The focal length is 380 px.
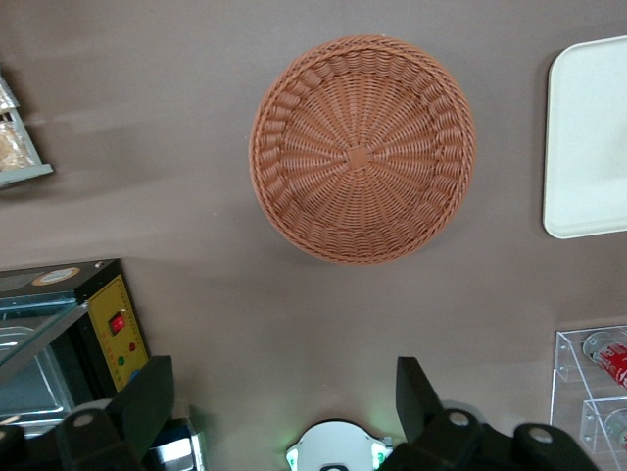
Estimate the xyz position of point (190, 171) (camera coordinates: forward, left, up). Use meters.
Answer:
(0.561, 0.186, 0.102)

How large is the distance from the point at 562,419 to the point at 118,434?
81.7 centimetres

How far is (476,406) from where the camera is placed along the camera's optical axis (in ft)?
2.25

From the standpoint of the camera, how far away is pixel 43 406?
54.1 centimetres

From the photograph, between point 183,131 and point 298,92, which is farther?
point 183,131

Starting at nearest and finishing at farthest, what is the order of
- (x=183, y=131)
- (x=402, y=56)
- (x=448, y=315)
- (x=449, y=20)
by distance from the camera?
(x=402, y=56), (x=449, y=20), (x=183, y=131), (x=448, y=315)

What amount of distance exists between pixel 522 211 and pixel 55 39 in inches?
27.55

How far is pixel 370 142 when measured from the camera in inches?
20.84

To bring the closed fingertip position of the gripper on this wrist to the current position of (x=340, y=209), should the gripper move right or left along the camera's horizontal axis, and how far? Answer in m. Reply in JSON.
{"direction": "right", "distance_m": 0.048}

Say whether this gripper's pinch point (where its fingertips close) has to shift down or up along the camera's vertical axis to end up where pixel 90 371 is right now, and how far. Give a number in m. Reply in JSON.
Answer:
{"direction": "down", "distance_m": 0.131}

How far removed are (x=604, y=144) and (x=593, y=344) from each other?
31.8cm

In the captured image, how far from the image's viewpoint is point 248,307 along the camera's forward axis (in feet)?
2.08

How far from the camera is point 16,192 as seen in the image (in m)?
0.58

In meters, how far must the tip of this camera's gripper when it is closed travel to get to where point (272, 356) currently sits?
0.53

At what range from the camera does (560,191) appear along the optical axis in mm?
554

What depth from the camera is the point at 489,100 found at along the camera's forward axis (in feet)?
1.69

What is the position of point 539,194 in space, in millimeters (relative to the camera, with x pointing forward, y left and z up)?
(557, -329, 68)

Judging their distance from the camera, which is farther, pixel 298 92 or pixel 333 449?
pixel 333 449

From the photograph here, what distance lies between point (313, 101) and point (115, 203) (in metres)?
0.34

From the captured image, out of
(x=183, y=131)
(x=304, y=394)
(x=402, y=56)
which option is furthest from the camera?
(x=304, y=394)

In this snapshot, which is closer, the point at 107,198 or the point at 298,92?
the point at 298,92

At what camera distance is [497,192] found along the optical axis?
55.8 cm

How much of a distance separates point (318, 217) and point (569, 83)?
0.38m

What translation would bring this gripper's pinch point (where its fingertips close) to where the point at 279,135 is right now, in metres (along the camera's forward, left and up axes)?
(0.354, 0.038, 0.195)

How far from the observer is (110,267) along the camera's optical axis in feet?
1.91

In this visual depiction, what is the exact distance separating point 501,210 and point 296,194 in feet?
1.01

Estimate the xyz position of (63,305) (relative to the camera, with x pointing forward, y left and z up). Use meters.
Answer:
(0.502, 0.336, -0.086)
